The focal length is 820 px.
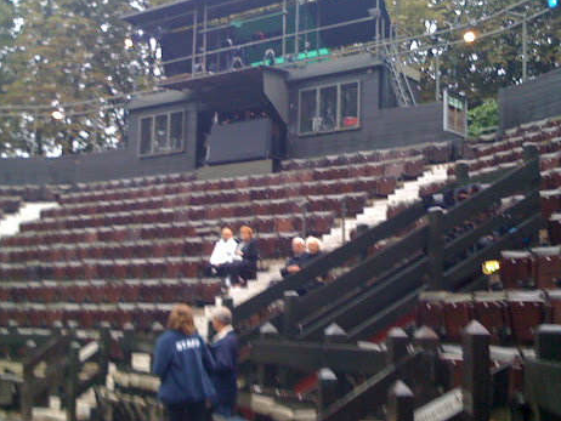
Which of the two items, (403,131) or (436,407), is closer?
(436,407)

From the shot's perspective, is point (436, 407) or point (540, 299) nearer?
point (436, 407)

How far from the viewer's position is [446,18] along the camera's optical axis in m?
30.6

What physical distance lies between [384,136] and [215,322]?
13097mm

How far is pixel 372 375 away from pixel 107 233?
12011mm

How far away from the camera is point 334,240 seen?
39.9 ft

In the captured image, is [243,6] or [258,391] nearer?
[258,391]

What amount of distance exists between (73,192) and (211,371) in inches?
671

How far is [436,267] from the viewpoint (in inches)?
295

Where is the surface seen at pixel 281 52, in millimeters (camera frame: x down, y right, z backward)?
(-4372, 17, -22602)

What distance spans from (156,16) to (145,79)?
992 cm

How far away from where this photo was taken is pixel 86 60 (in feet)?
108

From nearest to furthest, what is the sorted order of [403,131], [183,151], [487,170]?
[487,170] < [403,131] < [183,151]

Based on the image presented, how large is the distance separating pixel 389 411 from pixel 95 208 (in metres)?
15.9

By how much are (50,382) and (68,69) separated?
25788 millimetres

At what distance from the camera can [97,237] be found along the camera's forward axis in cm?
1650

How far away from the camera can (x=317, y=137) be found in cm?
1995

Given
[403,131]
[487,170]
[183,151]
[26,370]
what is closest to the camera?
[26,370]

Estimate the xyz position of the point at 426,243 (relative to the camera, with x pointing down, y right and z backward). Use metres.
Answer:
(0.30, 1.32, -7.52)

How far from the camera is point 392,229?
8.07m

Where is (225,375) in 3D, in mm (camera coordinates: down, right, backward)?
(1243, -417, -6186)

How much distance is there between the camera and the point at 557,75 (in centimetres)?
1596

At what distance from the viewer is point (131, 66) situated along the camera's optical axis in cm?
3411
